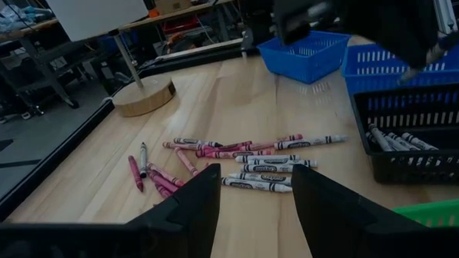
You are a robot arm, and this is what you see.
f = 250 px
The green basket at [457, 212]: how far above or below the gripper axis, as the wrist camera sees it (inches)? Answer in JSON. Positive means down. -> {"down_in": 1.9}
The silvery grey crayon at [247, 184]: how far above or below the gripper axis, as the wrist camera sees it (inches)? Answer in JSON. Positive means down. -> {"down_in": 3.8}
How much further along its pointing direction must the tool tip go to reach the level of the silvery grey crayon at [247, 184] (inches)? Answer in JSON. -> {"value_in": 6.0}
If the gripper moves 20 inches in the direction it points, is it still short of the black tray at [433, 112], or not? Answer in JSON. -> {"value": false}
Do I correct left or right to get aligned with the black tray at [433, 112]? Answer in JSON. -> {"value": "right"}
